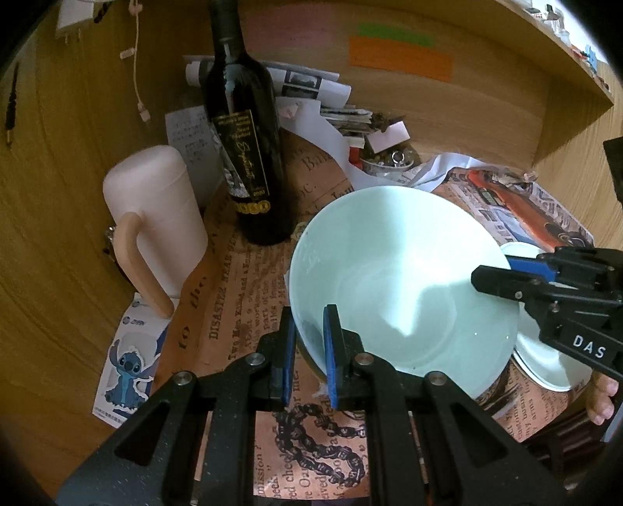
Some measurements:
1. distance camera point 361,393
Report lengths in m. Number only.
0.066
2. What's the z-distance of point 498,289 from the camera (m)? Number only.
0.114
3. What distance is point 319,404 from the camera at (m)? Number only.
0.147
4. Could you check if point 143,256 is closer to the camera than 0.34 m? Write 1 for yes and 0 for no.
1
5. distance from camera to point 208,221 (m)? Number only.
0.264
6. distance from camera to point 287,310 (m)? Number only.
0.114
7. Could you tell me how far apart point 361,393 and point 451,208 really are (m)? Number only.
0.146
